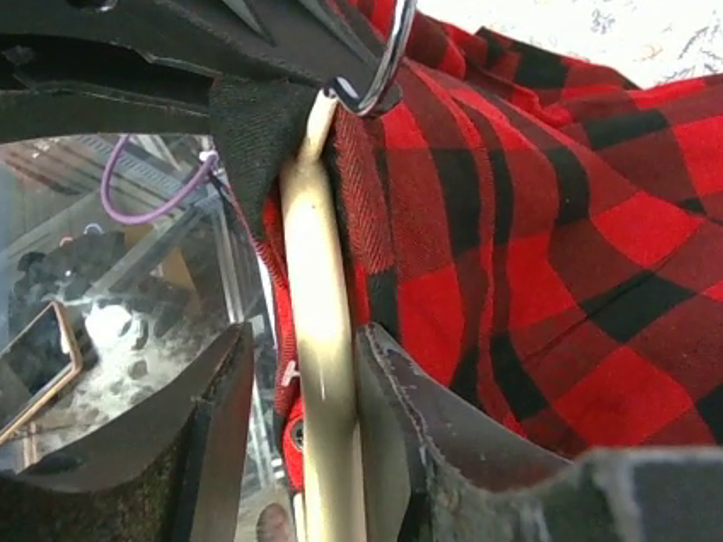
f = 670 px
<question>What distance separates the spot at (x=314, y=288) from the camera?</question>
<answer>5.4 in</answer>
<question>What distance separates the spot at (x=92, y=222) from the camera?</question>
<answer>25.2 in</answer>
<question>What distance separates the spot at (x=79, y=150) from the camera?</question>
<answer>26.8 in</answer>
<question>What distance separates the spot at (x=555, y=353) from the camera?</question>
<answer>12.1 in</answer>
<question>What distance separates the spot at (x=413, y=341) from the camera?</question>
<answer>7.1 in</answer>
